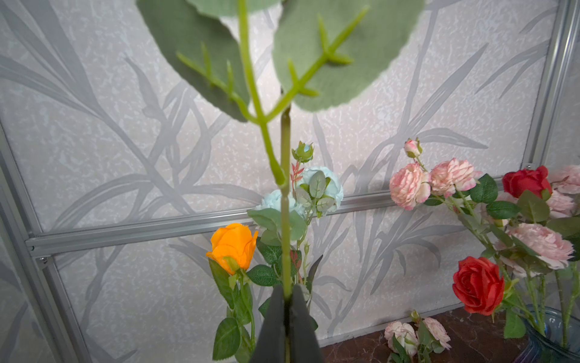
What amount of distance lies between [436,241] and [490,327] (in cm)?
26.3

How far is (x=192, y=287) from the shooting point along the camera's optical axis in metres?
0.483

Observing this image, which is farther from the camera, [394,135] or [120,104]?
[394,135]

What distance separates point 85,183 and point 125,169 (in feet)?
0.235

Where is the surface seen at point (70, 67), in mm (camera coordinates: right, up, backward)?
(-370, 180, -344)

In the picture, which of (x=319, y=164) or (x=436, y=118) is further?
(x=436, y=118)

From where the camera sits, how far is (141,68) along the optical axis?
14.43 inches

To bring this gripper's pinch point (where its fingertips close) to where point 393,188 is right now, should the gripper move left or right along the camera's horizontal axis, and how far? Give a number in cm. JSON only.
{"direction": "right", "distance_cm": 19.4}

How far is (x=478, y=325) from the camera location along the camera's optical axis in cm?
59.3

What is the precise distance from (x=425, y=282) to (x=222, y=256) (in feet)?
2.213

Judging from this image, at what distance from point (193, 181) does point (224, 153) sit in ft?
0.284

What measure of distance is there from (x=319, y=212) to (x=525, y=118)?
697 mm

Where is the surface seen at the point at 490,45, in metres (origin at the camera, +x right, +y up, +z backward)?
(0.490, 0.308, -0.493)

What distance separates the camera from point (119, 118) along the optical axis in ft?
1.234

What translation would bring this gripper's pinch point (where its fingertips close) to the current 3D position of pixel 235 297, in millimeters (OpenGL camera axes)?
(-64, -81, -151)

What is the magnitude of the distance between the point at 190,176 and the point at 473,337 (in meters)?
0.837

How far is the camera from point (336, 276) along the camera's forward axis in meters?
0.565

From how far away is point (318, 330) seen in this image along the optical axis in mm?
589

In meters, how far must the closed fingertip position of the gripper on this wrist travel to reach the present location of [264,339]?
0.032

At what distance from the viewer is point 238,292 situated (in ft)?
0.825

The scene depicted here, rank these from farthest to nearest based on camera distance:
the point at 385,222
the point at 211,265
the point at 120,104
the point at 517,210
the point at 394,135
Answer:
the point at 385,222, the point at 394,135, the point at 120,104, the point at 517,210, the point at 211,265

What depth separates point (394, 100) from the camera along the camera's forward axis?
1.578 ft

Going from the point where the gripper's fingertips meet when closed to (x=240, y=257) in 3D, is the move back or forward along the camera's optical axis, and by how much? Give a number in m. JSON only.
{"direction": "forward", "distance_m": 0.176}

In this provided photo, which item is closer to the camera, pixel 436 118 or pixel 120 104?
pixel 120 104

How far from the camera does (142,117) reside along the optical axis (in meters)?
0.384

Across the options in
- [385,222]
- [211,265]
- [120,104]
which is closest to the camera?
[211,265]

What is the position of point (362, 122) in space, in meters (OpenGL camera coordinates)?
(0.173, 0.127, -0.478)
